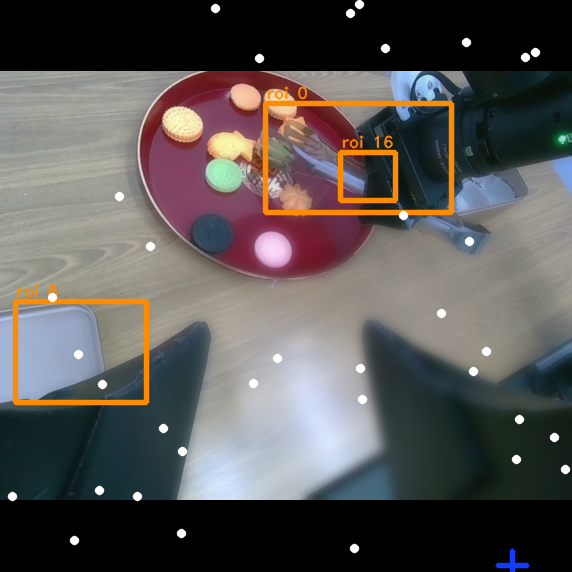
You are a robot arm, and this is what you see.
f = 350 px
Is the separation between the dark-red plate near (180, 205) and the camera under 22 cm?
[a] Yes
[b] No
b
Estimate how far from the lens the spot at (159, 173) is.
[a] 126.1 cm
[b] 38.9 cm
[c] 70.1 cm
b
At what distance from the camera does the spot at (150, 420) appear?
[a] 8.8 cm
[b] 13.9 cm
a
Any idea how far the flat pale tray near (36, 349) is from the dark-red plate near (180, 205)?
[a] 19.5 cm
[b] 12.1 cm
a
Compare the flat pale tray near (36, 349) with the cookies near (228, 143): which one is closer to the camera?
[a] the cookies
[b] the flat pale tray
b
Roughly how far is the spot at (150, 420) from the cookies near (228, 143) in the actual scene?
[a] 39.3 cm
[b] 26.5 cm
a
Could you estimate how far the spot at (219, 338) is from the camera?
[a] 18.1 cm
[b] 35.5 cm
b
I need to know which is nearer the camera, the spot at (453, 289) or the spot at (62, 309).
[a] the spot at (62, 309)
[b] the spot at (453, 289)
a
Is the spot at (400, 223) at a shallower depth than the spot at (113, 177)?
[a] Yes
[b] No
a
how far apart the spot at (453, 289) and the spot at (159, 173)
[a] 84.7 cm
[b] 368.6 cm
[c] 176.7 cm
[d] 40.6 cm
d
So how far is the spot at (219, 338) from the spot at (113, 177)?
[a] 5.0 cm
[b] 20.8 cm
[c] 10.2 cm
b
